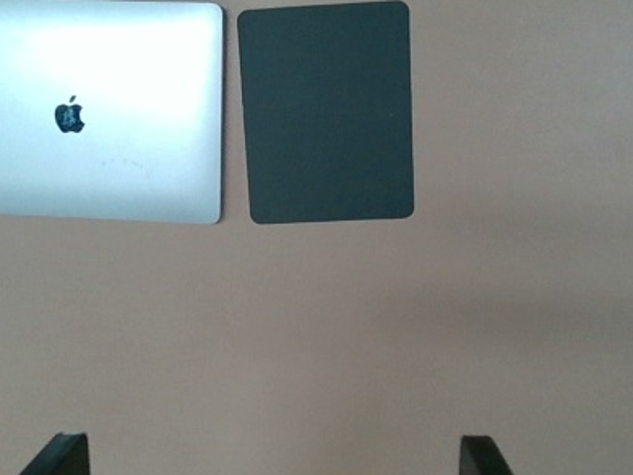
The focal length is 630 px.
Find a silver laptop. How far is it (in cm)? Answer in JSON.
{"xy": [65, 106], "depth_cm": 61.6}
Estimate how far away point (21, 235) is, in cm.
64.9
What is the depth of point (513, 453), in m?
0.671
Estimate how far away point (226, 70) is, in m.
0.610
